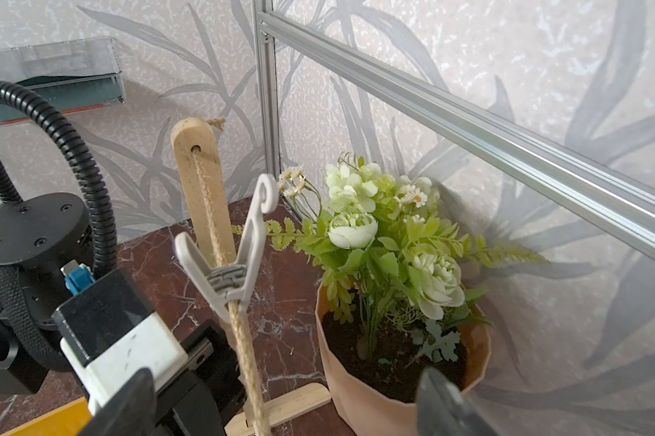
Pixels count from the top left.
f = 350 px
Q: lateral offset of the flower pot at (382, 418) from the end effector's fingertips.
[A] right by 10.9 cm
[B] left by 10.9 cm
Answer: A
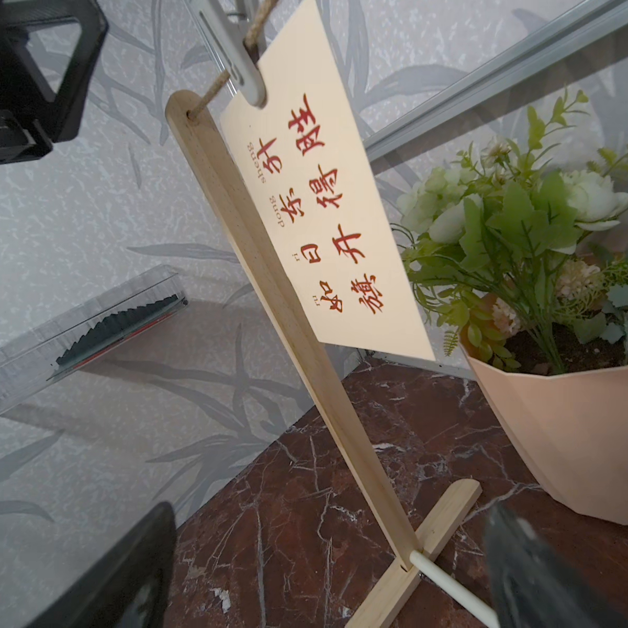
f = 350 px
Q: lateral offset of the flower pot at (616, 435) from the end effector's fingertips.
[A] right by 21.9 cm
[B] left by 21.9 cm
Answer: A
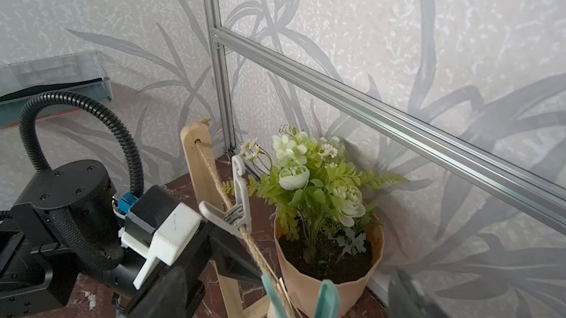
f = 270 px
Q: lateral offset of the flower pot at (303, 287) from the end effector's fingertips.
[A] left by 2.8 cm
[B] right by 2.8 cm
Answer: B
